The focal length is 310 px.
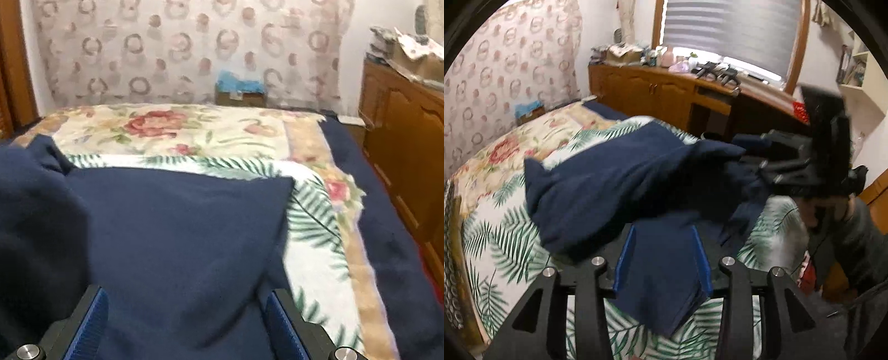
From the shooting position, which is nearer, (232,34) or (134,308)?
(134,308)

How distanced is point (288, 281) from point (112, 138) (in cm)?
110.4

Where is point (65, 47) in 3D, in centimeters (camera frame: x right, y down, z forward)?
(-111.1, -100.4, 194.1)

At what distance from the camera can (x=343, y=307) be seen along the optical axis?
203 mm

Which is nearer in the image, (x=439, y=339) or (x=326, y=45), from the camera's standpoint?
(x=439, y=339)

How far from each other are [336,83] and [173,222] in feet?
6.725

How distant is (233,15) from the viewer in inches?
72.79

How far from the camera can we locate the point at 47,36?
1886mm

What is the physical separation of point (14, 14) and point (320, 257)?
2.413 m

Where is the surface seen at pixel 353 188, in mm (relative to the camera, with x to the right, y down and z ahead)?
(386, 18, 857)

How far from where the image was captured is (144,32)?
1903 millimetres

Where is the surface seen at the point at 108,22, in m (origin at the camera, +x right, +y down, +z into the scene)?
(-0.739, -1.112, 1.862)

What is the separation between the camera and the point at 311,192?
1.097 feet

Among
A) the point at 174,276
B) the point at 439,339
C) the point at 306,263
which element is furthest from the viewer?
the point at 439,339

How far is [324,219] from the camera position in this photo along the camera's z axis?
292 millimetres

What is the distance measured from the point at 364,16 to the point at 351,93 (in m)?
0.583

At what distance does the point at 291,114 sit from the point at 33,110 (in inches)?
74.95

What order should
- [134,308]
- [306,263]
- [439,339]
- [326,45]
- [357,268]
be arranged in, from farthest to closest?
[326,45] → [357,268] → [439,339] → [306,263] → [134,308]

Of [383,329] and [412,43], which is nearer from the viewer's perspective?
[383,329]

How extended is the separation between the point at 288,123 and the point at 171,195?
112.2 centimetres

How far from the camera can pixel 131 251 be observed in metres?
0.234

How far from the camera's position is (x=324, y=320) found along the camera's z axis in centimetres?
19.4

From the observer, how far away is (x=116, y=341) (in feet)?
0.543
